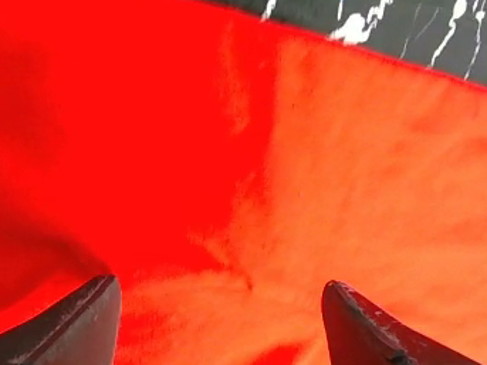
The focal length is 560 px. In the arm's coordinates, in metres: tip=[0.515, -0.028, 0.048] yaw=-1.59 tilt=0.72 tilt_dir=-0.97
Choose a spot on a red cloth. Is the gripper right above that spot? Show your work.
Red cloth: at (2, 129)
Spot straight below the gripper: (164, 243)
Gap right in the picture ≈ -0.041 m
Gap up in the picture ≈ 0.043 m
Picture right, in the arm's axes = (cos(yaw), sin(yaw)) = (cos(-1.59), sin(-1.59)) = (-0.019, -1.000)
Picture up, in the arm's axes = (-sin(yaw), cos(yaw)) = (1.000, -0.019)
Move = gap right × picture right + gap up × picture up = -0.041 × (-0.019, -1.000) + 0.043 × (1.000, -0.019) = (0.044, 0.040) m
New position = tip + move = (0.515, -0.028) + (0.044, 0.040) = (0.559, 0.012) m
Distance to move = √(0.044² + 0.040²) = 0.059 m
Lined up (within 0.02 m)? 0.059 ≥ 0.02, so no
